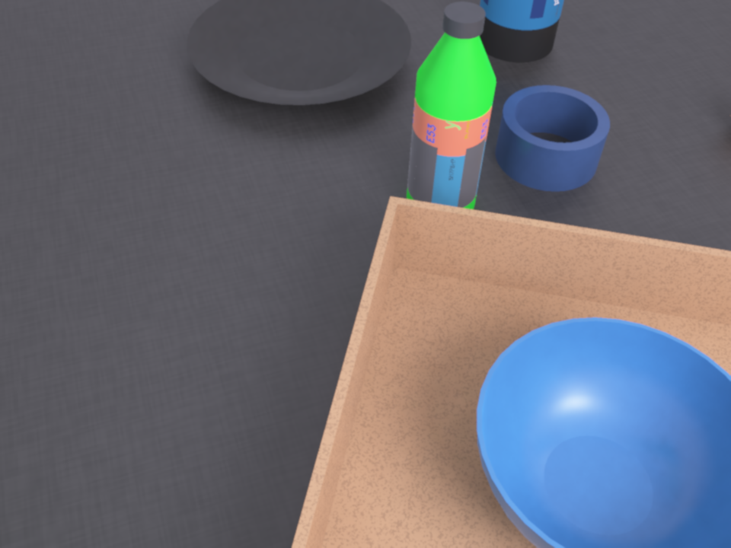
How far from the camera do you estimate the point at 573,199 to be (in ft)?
2.348

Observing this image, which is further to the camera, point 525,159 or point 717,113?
point 717,113

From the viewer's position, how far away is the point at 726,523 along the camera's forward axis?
0.474m

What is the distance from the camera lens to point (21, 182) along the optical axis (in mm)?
714

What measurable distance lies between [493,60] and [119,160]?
41.2cm

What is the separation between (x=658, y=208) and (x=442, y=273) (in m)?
0.220

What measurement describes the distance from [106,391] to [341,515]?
0.641 ft

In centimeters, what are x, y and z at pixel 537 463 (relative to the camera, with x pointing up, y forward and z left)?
(-12.8, 52.9, -11.6)

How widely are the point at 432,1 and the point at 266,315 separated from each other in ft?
1.673

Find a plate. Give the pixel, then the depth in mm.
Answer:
[298,48], 862 mm

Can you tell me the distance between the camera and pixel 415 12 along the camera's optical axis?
0.925 meters

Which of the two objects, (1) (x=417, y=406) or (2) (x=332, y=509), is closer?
(2) (x=332, y=509)

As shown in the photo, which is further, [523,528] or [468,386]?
[468,386]

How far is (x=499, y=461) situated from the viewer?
50.8 centimetres

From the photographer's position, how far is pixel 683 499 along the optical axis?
20.02 inches

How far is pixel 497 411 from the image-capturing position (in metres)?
0.519

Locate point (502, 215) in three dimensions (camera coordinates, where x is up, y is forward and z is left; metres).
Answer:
(0.044, 0.591, -0.103)

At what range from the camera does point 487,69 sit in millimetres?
598
